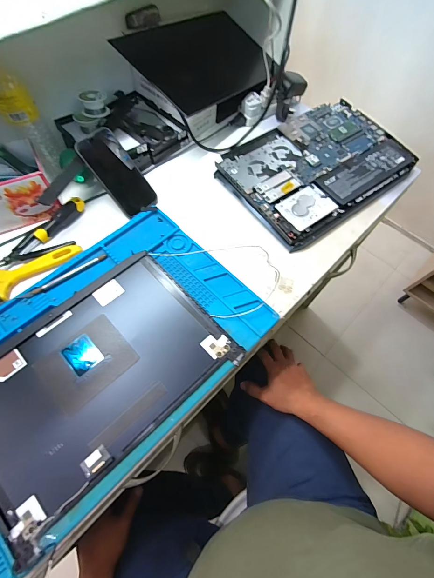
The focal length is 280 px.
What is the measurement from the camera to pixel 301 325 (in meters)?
1.223

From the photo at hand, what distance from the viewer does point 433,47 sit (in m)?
1.082

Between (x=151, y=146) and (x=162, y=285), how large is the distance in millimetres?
308

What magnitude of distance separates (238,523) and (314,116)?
2.604 feet

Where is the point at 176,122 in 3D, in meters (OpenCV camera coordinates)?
(-0.089, -0.363, 0.616)

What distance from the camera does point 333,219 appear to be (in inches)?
20.72

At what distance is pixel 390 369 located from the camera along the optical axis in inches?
45.49

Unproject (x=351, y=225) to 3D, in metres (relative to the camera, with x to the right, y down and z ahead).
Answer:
(0.254, -0.118, 0.534)

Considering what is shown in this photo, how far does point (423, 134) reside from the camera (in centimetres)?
122.8

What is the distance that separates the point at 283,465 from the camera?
19.65 inches

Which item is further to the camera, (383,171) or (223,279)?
(383,171)

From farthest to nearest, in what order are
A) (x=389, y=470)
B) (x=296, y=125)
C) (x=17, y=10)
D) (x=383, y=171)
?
(x=296, y=125)
(x=383, y=171)
(x=389, y=470)
(x=17, y=10)

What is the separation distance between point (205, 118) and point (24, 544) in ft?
2.553

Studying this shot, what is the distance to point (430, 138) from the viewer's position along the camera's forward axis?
3.975 ft

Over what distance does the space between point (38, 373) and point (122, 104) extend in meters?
0.575

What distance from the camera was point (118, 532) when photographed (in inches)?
18.82

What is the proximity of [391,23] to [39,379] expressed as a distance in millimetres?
1679

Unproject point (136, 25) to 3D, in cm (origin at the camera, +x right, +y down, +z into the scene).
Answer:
(-16.2, -52.7, 57.0)

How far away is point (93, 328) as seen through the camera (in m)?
0.420

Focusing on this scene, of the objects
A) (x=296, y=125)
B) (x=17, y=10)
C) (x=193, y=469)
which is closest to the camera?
(x=17, y=10)

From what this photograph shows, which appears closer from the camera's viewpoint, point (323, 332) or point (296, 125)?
point (296, 125)

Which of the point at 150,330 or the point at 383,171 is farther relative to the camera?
the point at 383,171

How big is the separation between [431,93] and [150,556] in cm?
171.8
